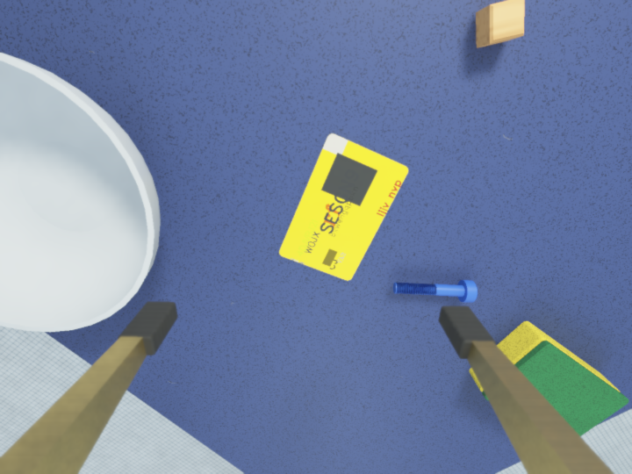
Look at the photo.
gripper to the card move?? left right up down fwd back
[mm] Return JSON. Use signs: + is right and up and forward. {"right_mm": 20, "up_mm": 4, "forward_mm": 106}
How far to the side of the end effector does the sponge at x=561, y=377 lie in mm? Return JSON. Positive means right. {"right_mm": 176}
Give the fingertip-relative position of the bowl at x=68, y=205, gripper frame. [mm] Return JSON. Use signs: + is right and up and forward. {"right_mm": -151, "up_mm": 7, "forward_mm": 101}
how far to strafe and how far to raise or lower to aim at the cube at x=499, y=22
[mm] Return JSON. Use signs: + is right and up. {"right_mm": 92, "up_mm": 102}
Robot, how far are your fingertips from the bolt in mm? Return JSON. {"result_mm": 149}
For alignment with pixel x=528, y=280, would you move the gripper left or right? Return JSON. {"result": "right"}
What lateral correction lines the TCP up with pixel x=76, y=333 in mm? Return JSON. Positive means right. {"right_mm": -175}
